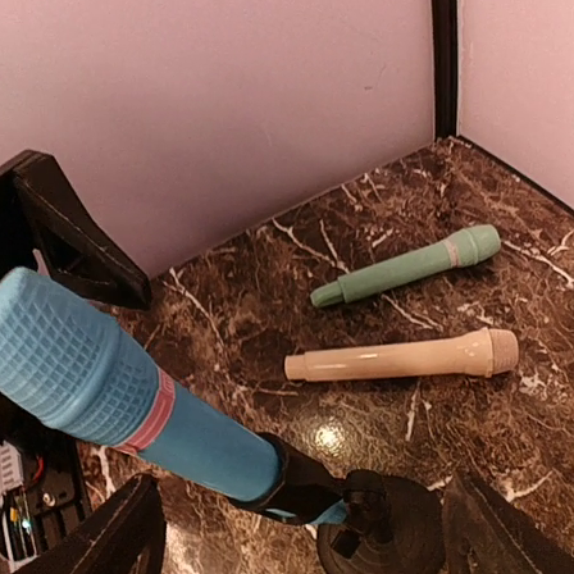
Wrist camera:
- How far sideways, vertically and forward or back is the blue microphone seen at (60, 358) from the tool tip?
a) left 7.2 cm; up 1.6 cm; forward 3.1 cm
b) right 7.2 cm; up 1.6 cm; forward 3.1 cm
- a) left 7.2 cm; up 1.6 cm; forward 3.1 cm
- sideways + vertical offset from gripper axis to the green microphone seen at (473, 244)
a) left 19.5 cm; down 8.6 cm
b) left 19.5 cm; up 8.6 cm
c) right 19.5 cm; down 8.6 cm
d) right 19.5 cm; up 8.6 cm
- c) right 19.5 cm; down 8.6 cm
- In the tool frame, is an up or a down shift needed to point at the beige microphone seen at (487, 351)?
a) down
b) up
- a) down
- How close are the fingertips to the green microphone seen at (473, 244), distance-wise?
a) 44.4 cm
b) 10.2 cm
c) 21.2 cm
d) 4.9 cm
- a) 44.4 cm
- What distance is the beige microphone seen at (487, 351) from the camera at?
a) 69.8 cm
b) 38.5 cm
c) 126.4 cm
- b) 38.5 cm
